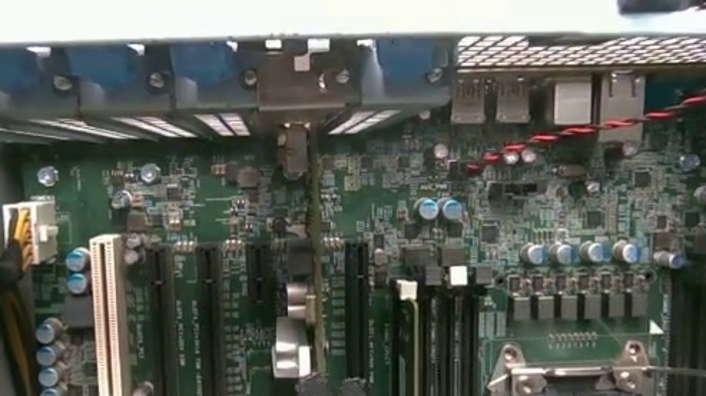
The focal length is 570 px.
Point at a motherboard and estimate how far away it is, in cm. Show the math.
Pixel: (416, 263)
Endpoints: (33, 283), (675, 303)
Size in the image = √((675 - 33)² + (303 - 283)²) = 642 px
Real size ≈ 27.7 cm
Distance from the camera = focal length · real size / size in the image = 570 · 27.7 / 642 = 24.6 cm
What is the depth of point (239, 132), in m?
0.20
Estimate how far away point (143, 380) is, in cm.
23.9
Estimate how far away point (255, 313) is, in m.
0.24
